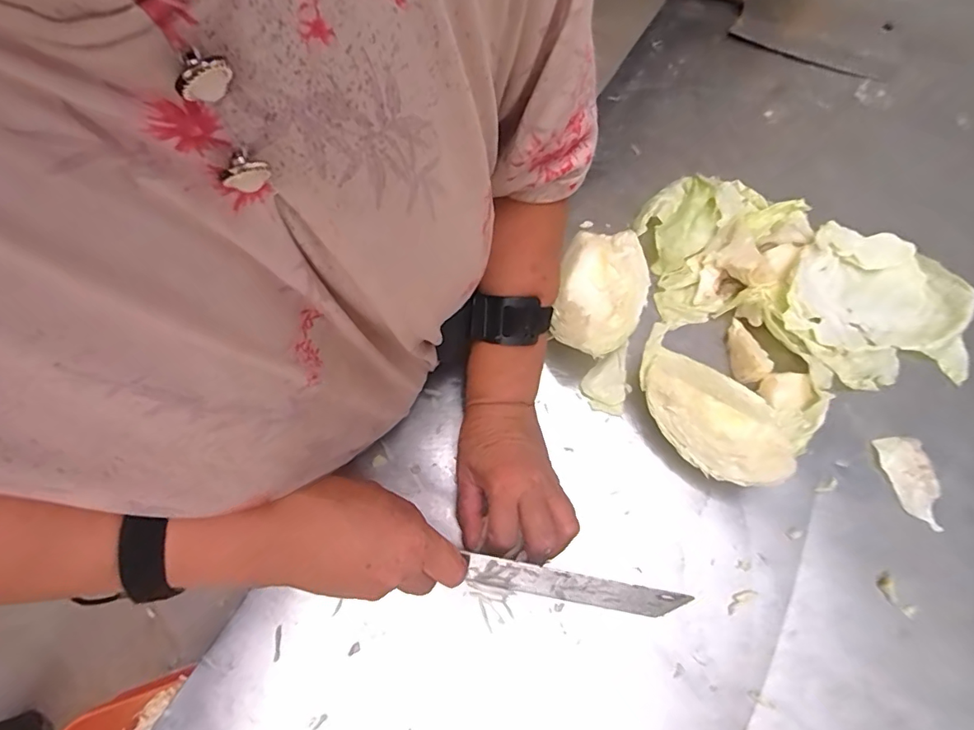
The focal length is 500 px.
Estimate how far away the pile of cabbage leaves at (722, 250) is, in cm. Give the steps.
Edges: (633, 229), (812, 229)
Actual size: about 17.1 cm
Apparent size = 812 - 633 = 179 px
Distance from the camera = focal length * actual size / apparent size = 500 * 17.1 / 179 = 47.8 cm
